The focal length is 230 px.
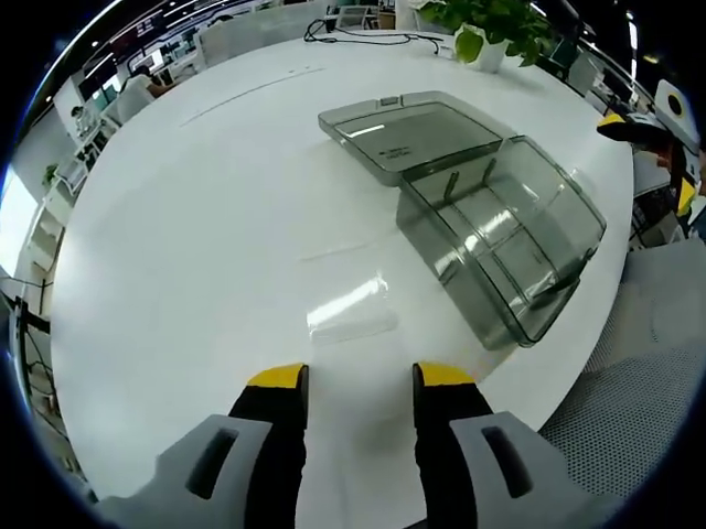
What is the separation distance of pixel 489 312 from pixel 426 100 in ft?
0.753

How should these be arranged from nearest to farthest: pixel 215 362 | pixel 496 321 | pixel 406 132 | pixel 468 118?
pixel 496 321
pixel 215 362
pixel 406 132
pixel 468 118

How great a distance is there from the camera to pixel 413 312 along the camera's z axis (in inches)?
5.29

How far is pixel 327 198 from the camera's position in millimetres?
172

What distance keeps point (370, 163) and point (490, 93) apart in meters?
0.384

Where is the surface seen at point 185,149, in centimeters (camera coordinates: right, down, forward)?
(-23.9, -15.7, 22.6)

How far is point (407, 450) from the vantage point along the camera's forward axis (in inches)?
3.87

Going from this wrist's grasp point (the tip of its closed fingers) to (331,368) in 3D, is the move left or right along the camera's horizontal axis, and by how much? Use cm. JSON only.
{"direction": "left", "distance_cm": 1.9}

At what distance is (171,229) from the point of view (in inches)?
6.53

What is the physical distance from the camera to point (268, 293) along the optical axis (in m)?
0.140

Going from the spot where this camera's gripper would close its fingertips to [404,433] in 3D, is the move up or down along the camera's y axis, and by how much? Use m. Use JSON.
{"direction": "down", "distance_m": 0.038}

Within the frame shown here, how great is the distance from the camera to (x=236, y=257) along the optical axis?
0.499 feet

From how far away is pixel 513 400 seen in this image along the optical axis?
0.346 ft

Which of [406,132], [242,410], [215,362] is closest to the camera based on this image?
[242,410]

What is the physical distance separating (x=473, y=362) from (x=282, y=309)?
4.80 inches

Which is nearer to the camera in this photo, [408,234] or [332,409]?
[332,409]

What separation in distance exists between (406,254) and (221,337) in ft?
0.444

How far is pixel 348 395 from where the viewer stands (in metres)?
0.114

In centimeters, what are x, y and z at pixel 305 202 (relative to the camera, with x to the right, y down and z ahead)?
(-4.1, -4.7, 17.2)

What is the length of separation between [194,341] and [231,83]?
21.06 inches

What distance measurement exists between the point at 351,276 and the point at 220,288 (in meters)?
0.093

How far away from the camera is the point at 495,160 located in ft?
0.527

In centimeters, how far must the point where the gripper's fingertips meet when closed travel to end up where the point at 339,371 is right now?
1.5

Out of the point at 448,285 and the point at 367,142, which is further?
the point at 367,142

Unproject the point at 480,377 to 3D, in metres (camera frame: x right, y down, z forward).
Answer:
(0.074, 0.070, 0.115)

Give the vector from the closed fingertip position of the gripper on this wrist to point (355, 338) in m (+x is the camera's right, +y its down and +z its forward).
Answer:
(-0.005, -0.015, 0.013)
